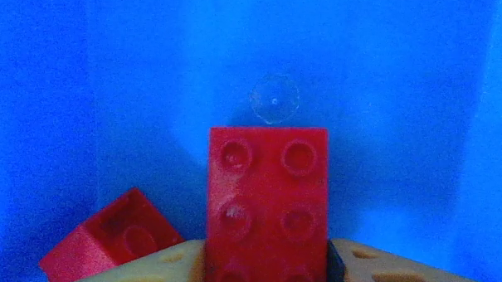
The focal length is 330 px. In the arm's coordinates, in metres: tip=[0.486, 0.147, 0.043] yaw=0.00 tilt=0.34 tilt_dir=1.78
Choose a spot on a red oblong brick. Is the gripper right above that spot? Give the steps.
Red oblong brick: at (265, 220)
Going straight down, the gripper lands at: (266, 257)
Gap right in the image ≈ 0.001 m
Gap up in the image ≈ 0.014 m
Image right, in the arm's axes = (cos(yaw), sin(yaw)) = (cos(0.00), sin(0.00)) = (1.000, 0.000)
Image up, in the arm's axes = (-sin(yaw), cos(yaw)) = (0.000, 1.000)
Move = gap right × image right + gap up × image up = 0.001 × (1.000, 0.000) + 0.014 × (0.000, 1.000) = (0.001, 0.014) m
Goal = tip + move = (0.486, 0.147) + (0.001, 0.014) = (0.487, 0.161) m
Distance to move = √(0.001² + 0.014²) = 0.014 m
Lined up (within 0.02 m)? 0.014 < 0.02, so yes
